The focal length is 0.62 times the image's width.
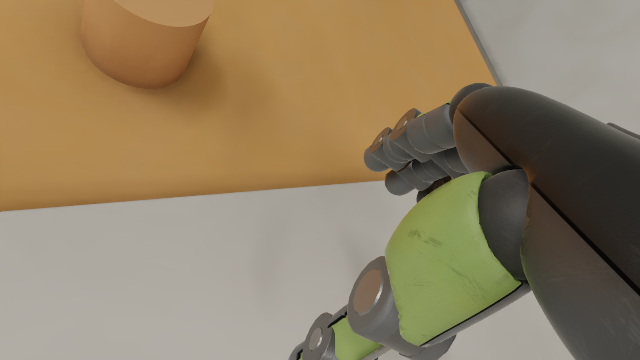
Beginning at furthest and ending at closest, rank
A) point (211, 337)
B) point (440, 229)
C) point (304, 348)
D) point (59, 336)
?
1. point (211, 337)
2. point (59, 336)
3. point (304, 348)
4. point (440, 229)

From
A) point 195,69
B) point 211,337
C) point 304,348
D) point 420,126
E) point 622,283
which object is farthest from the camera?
point 195,69

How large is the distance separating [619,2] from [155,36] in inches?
96.43

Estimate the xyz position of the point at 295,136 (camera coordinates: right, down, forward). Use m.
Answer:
(-0.020, -0.035, 0.322)

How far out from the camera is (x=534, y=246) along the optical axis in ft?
0.237

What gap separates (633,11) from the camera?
1911mm

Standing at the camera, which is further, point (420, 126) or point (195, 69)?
point (195, 69)

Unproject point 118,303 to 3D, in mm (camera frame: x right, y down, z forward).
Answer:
(-97, 60, 194)

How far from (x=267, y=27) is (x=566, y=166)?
0.329 meters

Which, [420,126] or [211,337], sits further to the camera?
[211,337]

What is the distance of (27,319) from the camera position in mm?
173

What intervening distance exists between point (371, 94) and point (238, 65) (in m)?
0.142

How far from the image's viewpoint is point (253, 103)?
313 millimetres

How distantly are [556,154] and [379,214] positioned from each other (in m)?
0.238

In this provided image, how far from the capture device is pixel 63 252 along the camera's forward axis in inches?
7.50

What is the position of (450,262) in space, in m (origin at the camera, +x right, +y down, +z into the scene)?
(0.028, 0.018, 0.086)

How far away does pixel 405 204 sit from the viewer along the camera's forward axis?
0.336 m

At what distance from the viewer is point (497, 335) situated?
328mm

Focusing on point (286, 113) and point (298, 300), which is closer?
point (298, 300)

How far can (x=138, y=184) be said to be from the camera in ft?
0.782

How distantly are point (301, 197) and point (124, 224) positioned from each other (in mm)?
114

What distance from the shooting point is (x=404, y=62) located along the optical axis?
0.461m
